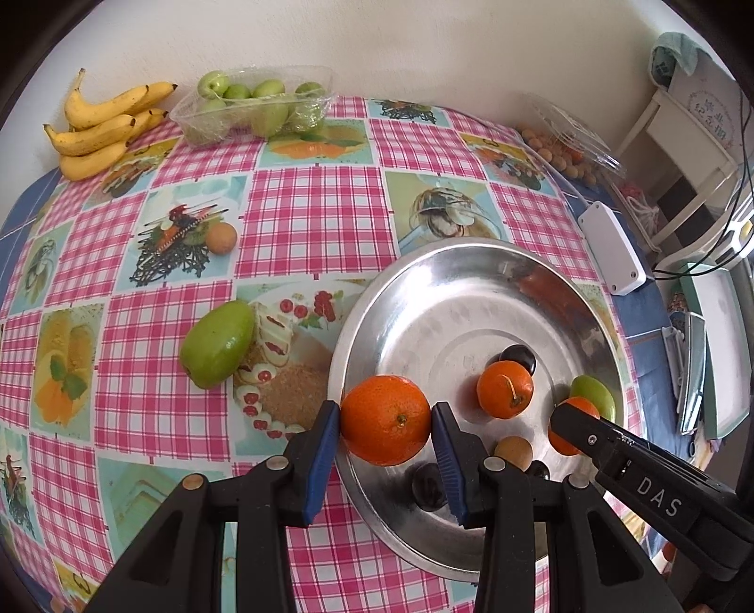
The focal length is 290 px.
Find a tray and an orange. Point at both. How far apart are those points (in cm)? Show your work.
Tray: at (433, 318), depth ~ 20.2 cm
Orange: at (386, 422), depth ~ 11.0 cm
Offset across the image ~ 5.7 cm
Depth offset = 20.2 - 11.0 = 9.2 cm
Straight-line distance = sqrt(offset across the image**2 + depth offset**2) = sqrt(5.7**2 + 9.2**2) = 10.8 cm
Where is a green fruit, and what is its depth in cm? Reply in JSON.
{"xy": [213, 350], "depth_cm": 13.9}
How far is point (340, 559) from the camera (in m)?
0.134
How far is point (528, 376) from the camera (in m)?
0.164
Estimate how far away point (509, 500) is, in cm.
6.2
